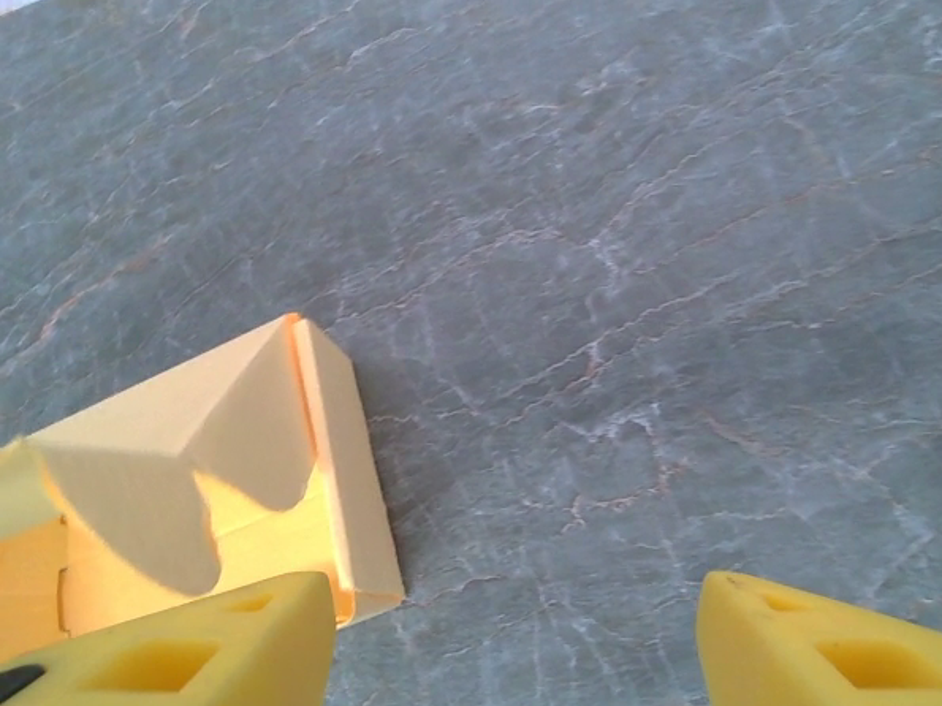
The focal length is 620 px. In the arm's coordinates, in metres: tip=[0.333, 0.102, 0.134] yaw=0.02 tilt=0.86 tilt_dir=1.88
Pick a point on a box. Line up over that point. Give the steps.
Box: pixel (206, 451)
Going straight down, the gripper lands at: (635, 600)
Offset right in the image ≈ -0.088 m
Offset up in the image ≈ 0.034 m
Image right, in the arm's axes = (cos(yaw), sin(yaw)) = (cos(0.02), sin(0.02)) = (1.000, 0.020)
Image up, in the arm's axes = (-sin(yaw), cos(yaw)) = (-0.020, 1.000)
Move = offset right * image right + offset up * image up = -0.088 * (1.000, 0.020) + 0.034 * (-0.020, 1.000) = (-0.089, 0.032) m
New position = tip + move = (0.333, 0.102) + (-0.089, 0.032) = (0.244, 0.134) m
Distance to move = sqrt((-0.089)^2 + 0.032^2) = 0.095 m
Lined up before the move (within 0.02 m)? 0.095 >= 0.02, so no
